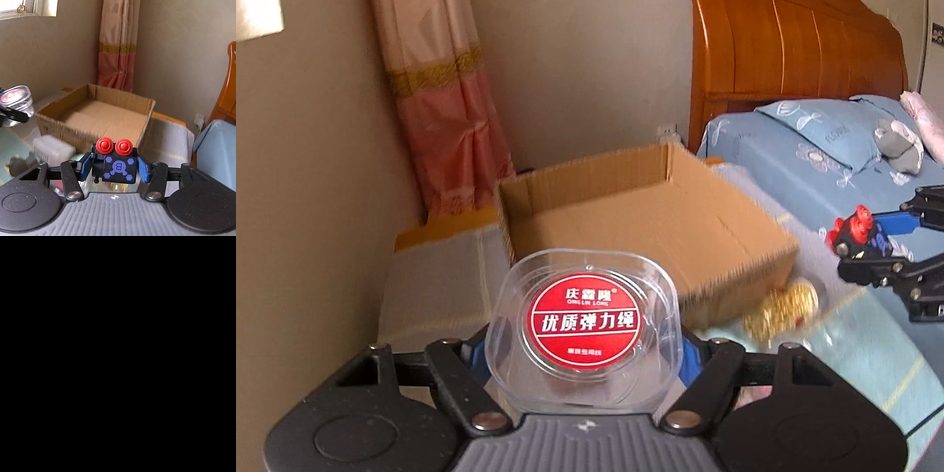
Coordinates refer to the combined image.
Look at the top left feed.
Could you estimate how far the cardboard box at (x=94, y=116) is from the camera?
16.3 inches
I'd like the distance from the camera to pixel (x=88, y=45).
28.8 inches
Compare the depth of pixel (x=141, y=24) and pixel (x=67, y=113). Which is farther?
Pixel (x=141, y=24)
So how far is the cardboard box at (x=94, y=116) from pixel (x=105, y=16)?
25.2 inches
